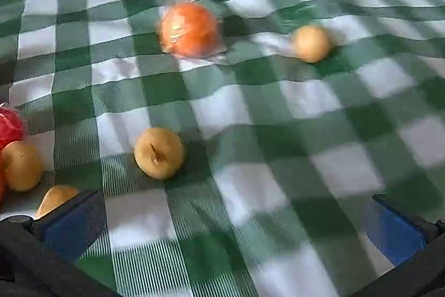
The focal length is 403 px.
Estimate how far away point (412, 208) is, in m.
0.186
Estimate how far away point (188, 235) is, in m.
0.174
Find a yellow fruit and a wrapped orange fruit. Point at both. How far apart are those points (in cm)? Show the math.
Yellow fruit: at (159, 153), depth ≈ 19.3 cm
Wrapped orange fruit: at (188, 30), depth ≈ 25.8 cm
Difference in the image plane ≈ 7.2 cm
Depth difference = 25.8 − 19.3 = 6.5 cm
Straight-line distance = √(difference in the image plane² + depth difference²) = √(7.2² + 6.5²) = 9.7 cm
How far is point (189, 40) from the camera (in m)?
0.260
